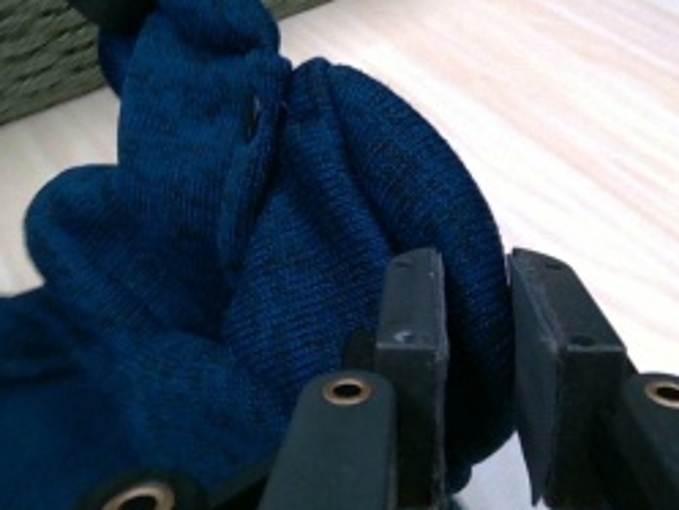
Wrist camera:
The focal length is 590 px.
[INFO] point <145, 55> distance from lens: 0.159 m.
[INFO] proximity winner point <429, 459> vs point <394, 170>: Point <429, 459>.
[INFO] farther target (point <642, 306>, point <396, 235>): Point <642, 306>.
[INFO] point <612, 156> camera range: 0.298 m.
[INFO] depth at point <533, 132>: 0.314 m.
